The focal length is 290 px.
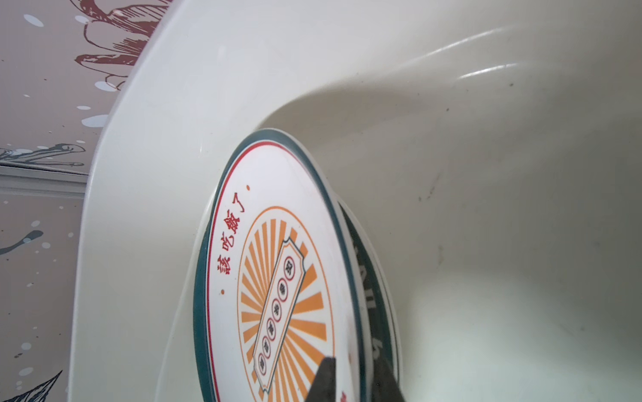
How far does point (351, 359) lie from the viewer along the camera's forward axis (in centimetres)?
7.5

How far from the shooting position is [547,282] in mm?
92

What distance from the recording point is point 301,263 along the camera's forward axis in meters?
0.14

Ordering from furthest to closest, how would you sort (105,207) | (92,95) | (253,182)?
(92,95), (105,207), (253,182)

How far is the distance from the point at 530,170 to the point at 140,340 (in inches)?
10.30

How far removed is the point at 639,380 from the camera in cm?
7.4

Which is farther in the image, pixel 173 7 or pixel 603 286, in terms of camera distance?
pixel 173 7

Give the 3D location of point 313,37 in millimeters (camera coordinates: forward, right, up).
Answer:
(107, -2, 56)

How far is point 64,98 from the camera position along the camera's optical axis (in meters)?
0.36

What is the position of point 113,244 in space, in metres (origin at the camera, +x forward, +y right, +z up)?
(0.219, -0.142, -0.028)

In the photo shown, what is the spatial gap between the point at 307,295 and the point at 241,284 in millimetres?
75

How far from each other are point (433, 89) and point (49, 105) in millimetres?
451

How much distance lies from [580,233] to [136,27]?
1.079ft

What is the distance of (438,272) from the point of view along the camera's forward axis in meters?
0.12

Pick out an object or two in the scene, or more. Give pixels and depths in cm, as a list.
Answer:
- sunburst plate [286,292]: 15.5 cm

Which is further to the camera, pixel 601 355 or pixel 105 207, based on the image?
pixel 105 207

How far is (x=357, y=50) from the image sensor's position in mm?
108

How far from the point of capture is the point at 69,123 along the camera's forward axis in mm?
420
